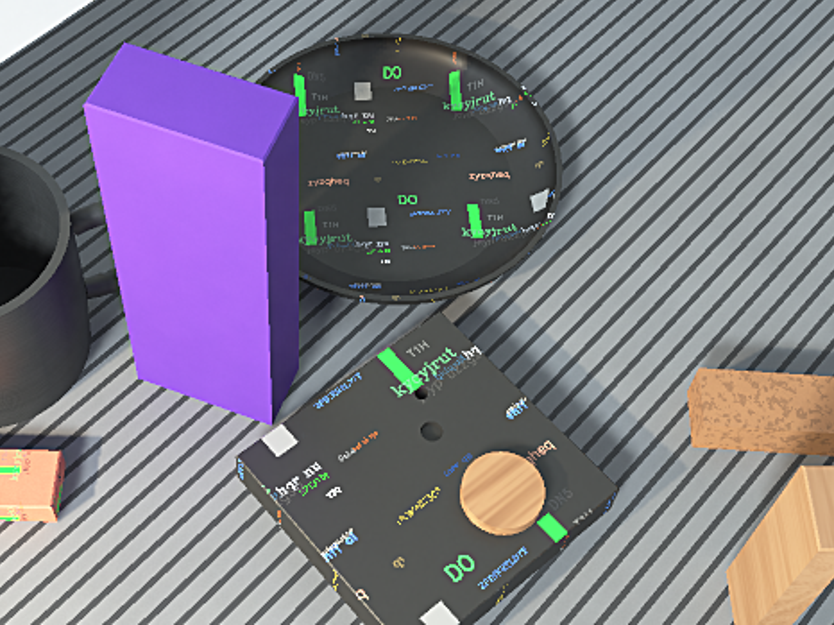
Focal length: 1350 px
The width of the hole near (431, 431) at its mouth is 0.009 m.
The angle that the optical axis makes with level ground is 57 deg.
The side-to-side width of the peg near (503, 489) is 0.033 m.
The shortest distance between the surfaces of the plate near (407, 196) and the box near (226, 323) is 0.033 m.
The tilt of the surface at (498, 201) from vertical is 90 deg.
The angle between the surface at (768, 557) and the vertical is 0 deg.
